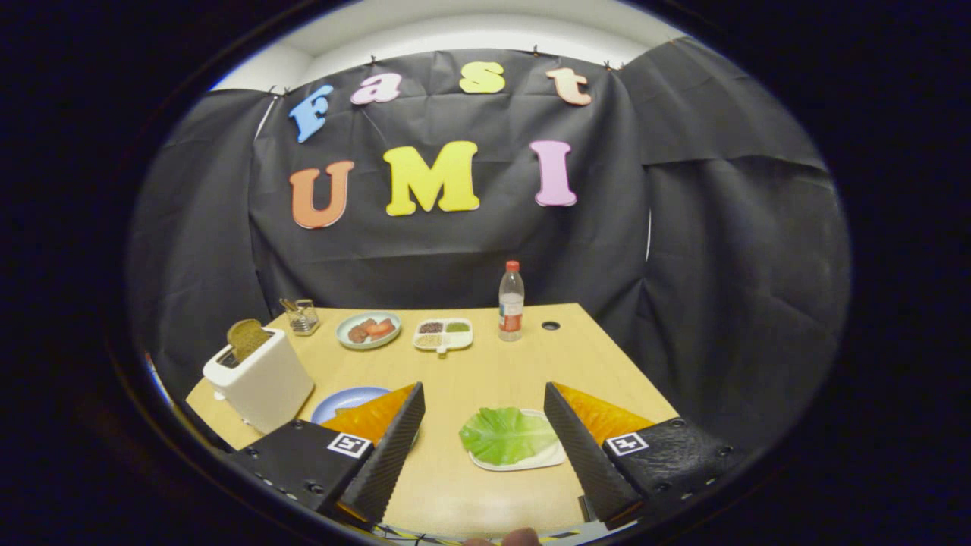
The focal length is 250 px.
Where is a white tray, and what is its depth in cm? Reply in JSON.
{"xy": [548, 456], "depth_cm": 23.9}
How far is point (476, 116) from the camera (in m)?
0.765
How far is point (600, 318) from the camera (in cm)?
102.0
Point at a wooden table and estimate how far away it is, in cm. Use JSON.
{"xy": [493, 364], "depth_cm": 52.8}
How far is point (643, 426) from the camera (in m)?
0.073
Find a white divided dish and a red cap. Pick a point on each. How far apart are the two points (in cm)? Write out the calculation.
White divided dish: at (444, 334), depth ≈ 63.4 cm
Red cap: at (513, 267), depth ≈ 57.8 cm
Gap in the image plane ≈ 27.1 cm
Depth gap = 63.4 - 57.8 = 5.6 cm
Total distance = sqrt(gap in the image plane^2 + depth gap^2) = sqrt(27.1^2 + 5.6^2) = 27.7 cm
